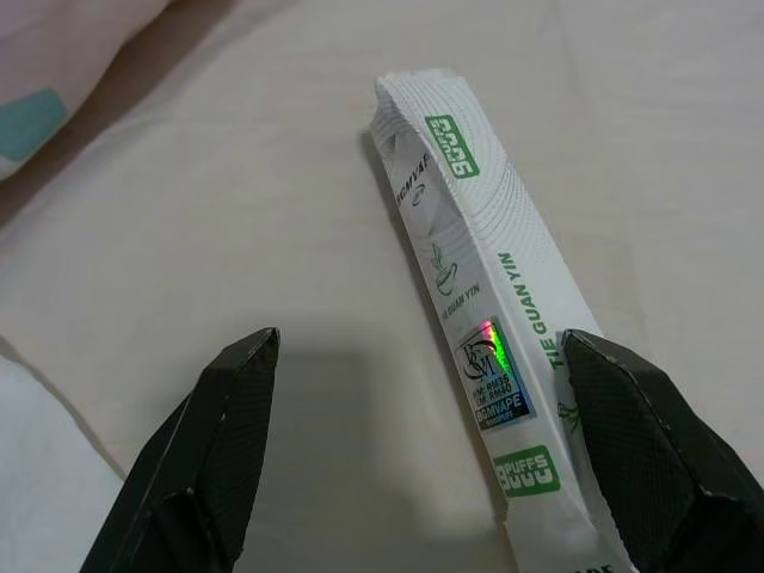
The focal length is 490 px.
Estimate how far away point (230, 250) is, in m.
0.153
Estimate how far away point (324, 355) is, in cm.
13.7
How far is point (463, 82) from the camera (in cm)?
15.0
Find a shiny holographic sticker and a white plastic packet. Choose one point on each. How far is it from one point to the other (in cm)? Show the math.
Shiny holographic sticker: at (499, 400), depth ≈ 10.9 cm
White plastic packet: at (505, 295), depth ≈ 10.9 cm
Offset in the image plane ≈ 2.4 cm
Depth offset = 10.9 - 10.9 = 0.0 cm
Total distance = √(offset in the image plane² + depth offset²) = √(2.4² + 0.0²) = 2.4 cm
